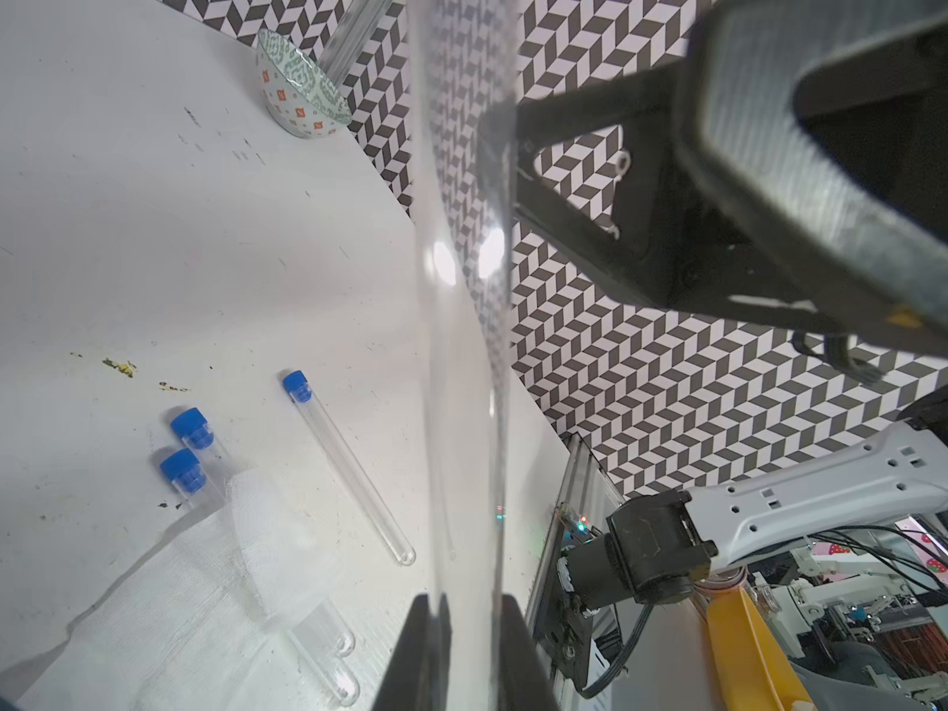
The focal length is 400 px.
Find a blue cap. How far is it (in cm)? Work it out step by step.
Position in the image: (180, 465)
Endpoints: (172, 455), (198, 490)
Span in the image = √((198 - 172)² + (490 - 455)²) = 44 px
True span ≈ 2.3 cm
Depth = focal length × true span / span in the image = 400 × 2.3 / 44 = 20.9 cm
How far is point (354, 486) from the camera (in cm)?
30.3
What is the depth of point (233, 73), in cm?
47.0
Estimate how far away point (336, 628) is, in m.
0.24
